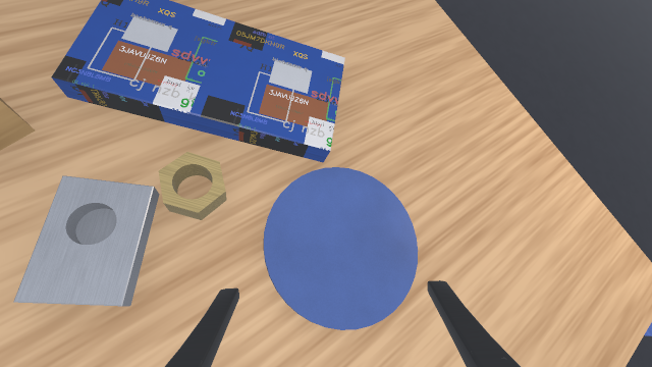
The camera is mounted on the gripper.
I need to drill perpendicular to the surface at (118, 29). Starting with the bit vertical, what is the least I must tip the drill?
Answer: 0 deg
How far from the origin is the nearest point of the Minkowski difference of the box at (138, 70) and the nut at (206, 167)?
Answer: 2 centimeters
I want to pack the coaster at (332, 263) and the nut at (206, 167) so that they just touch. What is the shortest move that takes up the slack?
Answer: 3 centimeters
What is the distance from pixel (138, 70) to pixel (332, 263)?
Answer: 16 centimeters
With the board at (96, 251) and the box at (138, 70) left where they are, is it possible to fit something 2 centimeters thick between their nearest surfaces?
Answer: yes
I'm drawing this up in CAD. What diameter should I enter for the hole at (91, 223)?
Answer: 2 centimeters
